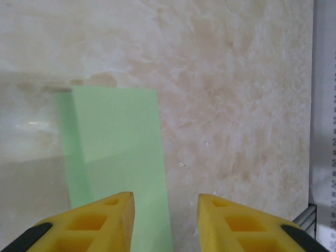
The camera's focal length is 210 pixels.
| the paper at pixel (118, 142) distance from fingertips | 0.111 meters. |
